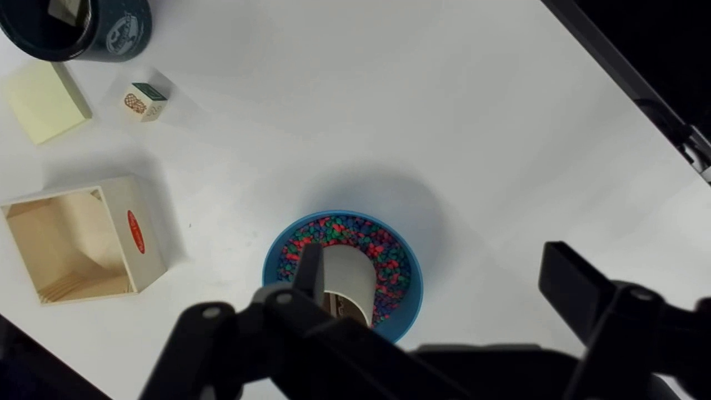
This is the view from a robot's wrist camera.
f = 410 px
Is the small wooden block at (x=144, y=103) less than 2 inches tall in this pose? Yes.
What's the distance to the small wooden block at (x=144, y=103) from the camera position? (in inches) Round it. 17 inches.
